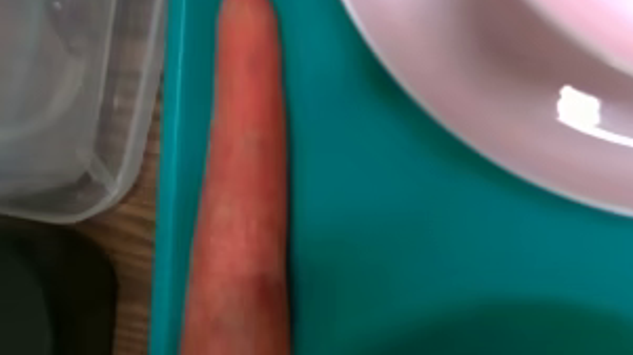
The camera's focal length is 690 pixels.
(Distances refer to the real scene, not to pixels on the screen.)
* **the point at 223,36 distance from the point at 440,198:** 69 mm.
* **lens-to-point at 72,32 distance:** 196 mm.
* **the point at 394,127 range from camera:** 178 mm.
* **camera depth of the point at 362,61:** 179 mm.
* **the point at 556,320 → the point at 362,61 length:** 83 mm.
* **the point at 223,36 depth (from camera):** 176 mm.
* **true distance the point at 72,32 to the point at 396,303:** 116 mm.
